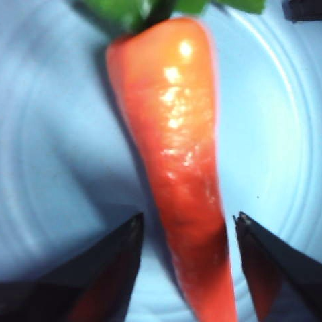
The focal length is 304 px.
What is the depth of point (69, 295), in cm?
6.9
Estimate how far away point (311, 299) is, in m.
0.07
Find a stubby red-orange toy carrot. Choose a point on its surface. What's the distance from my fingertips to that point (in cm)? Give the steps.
Where the fingertips would meet: pixel (190, 222), depth ≈ 13.3 cm
Stubby red-orange toy carrot: pixel (178, 167), depth ≈ 12.4 cm
Ahead = object depth - fingertip depth = 12.4 - 13.3 = -0.9 cm
Right of the fingertips ≈ -0.5 cm
Down from the fingertips ≈ -2.4 cm
Distance = √(ahead² + right² + down²) = √((-0.9)² + (-0.5)² + (-2.4)²) = 2.6 cm
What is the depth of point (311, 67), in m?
0.19
